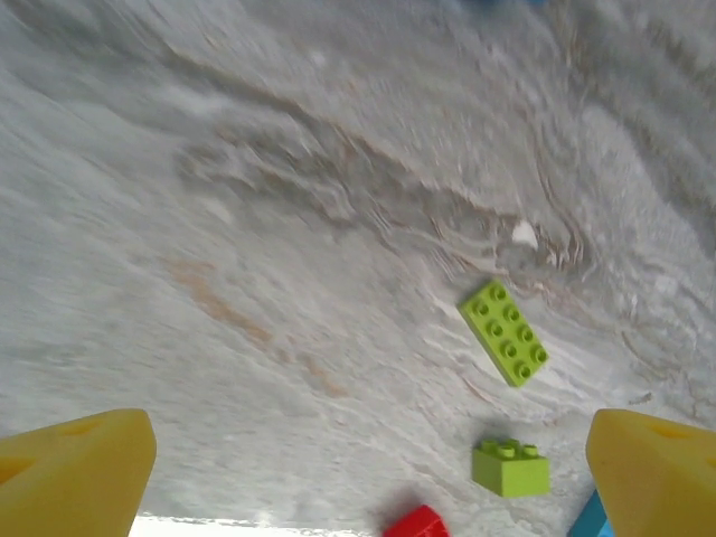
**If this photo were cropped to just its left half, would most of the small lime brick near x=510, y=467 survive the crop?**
no

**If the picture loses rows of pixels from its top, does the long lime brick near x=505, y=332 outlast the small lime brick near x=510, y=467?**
no

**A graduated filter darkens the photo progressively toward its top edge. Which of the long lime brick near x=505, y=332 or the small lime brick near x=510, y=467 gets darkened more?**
the long lime brick

